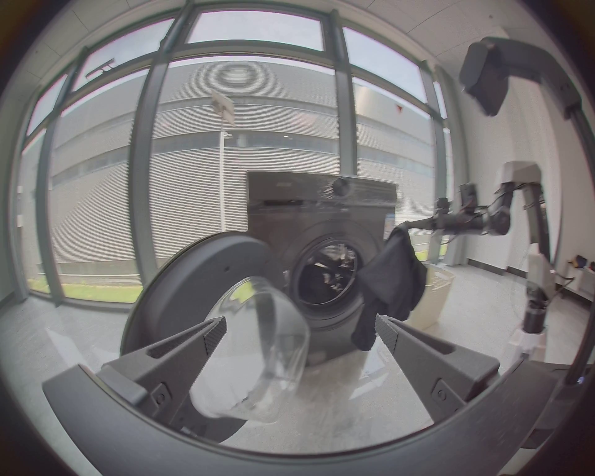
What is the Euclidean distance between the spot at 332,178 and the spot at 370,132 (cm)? 110.0 cm
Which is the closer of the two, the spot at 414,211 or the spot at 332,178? the spot at 332,178
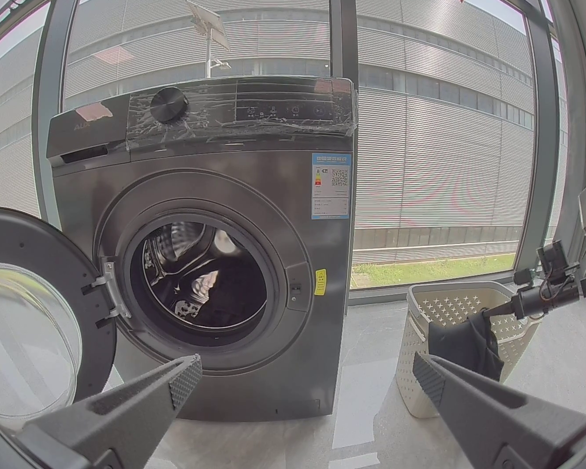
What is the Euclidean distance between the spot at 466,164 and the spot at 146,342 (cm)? 150.4 cm
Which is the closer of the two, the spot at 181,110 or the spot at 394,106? the spot at 181,110
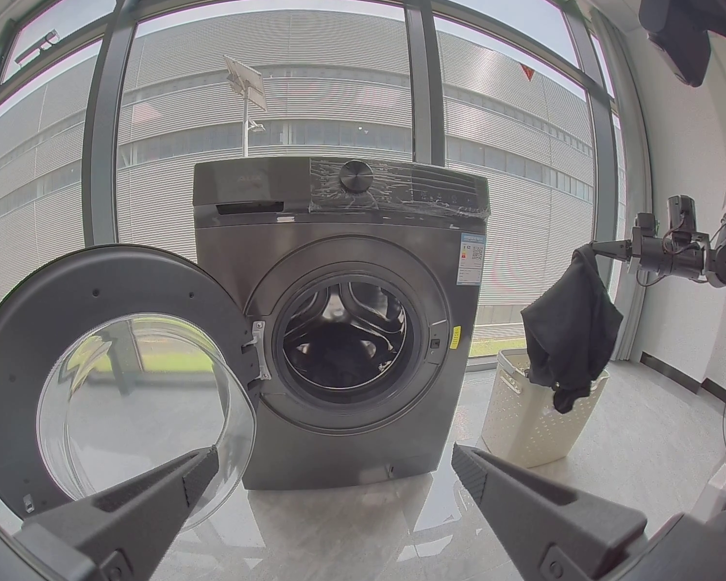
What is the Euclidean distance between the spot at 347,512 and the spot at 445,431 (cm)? 34.8 cm
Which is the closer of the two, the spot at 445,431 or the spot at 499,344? the spot at 445,431
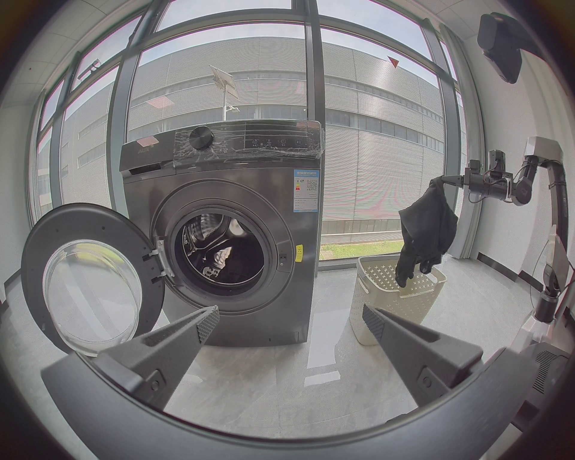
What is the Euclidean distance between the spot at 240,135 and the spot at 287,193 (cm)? 18.2 cm
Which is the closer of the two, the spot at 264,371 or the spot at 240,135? the spot at 240,135
